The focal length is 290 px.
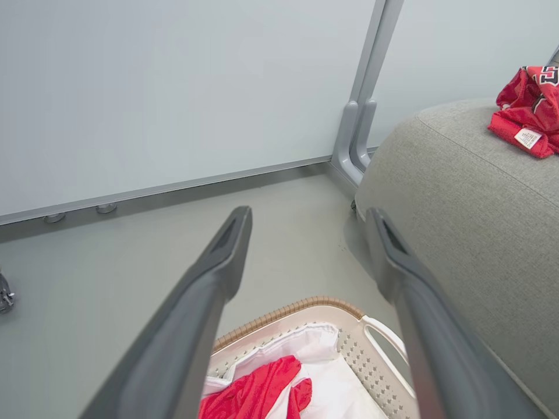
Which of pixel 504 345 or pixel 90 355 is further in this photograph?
pixel 90 355

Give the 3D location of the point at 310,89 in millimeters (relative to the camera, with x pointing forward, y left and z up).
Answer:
(659, -75, 280)

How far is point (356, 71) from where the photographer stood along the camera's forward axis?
2.251ft

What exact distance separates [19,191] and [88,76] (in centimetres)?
25.0

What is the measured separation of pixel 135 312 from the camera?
50.5cm

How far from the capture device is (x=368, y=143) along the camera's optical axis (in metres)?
0.87

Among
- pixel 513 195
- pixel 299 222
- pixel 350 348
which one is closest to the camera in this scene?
pixel 513 195

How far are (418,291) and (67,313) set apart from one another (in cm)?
60.1

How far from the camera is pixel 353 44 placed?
2.078 ft

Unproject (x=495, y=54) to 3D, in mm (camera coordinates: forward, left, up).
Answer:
(840, -695, 503)

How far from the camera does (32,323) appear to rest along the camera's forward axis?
470 millimetres

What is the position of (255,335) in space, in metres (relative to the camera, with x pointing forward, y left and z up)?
(0.372, 0.030, -0.168)

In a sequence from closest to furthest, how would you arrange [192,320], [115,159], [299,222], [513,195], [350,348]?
[192,320], [513,195], [350,348], [115,159], [299,222]

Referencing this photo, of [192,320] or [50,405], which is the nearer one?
[192,320]

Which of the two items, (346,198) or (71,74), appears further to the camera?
(346,198)

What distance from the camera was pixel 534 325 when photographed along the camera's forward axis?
1.058 feet

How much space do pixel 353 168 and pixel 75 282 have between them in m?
0.69

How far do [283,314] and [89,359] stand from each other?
0.32 meters

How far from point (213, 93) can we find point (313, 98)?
0.24 metres

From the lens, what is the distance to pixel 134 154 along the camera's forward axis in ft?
1.89

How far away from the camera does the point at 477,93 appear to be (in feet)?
3.05

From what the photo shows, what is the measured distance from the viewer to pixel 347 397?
0.38m

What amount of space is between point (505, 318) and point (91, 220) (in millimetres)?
803
